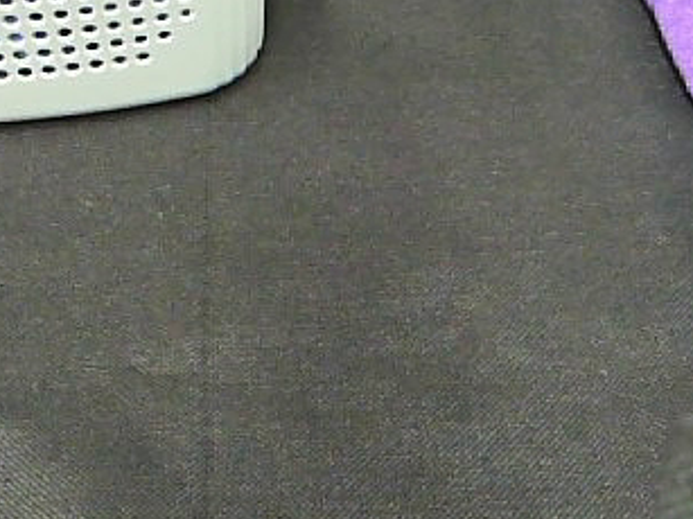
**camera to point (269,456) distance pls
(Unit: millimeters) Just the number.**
364

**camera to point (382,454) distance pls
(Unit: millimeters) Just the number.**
365

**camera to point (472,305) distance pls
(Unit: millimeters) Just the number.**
400

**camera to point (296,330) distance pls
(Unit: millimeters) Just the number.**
392

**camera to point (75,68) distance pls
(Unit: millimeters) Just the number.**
427

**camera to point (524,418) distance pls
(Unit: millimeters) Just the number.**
374

